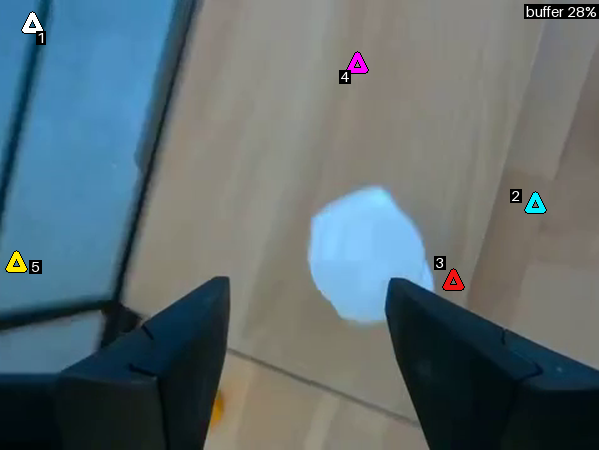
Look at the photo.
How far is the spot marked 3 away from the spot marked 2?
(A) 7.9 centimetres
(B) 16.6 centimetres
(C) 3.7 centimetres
(A)
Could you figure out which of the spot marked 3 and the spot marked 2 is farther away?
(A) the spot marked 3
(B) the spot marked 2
(B)
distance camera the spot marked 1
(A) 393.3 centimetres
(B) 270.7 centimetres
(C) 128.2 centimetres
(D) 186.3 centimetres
(C)
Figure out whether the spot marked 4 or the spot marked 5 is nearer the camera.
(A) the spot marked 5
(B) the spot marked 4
(B)
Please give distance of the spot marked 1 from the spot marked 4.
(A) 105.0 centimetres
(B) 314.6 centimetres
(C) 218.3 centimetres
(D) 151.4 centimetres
(D)
